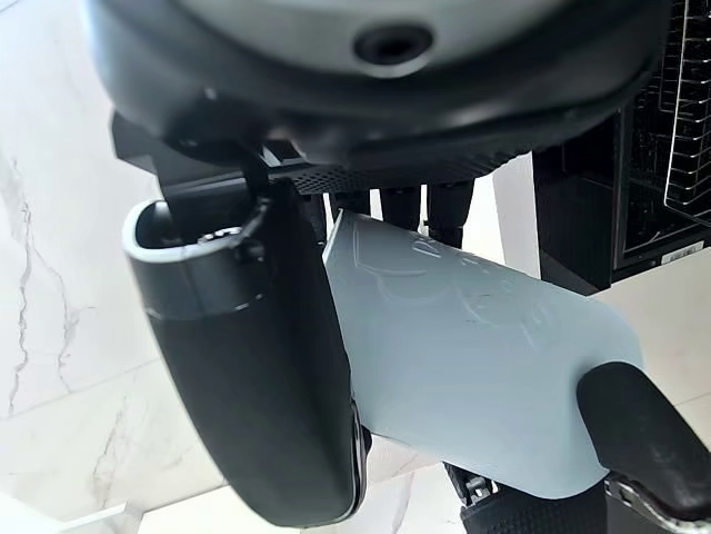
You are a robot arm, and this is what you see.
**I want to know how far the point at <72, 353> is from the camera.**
Roughly 538 millimetres from the viewpoint.

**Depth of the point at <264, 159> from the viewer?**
Depth: 62 millimetres.

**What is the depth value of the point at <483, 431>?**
Maybe 125 millimetres.

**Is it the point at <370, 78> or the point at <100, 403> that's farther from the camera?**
The point at <100, 403>, I'd say.

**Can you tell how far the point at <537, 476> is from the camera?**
Somewhere near 125 millimetres.

